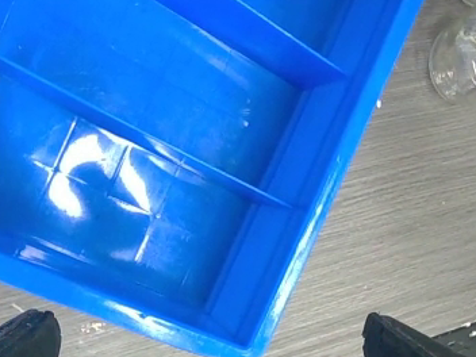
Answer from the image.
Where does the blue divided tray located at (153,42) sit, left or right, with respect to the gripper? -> Left
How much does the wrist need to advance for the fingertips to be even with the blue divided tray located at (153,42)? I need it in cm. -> 22.4 centimetres
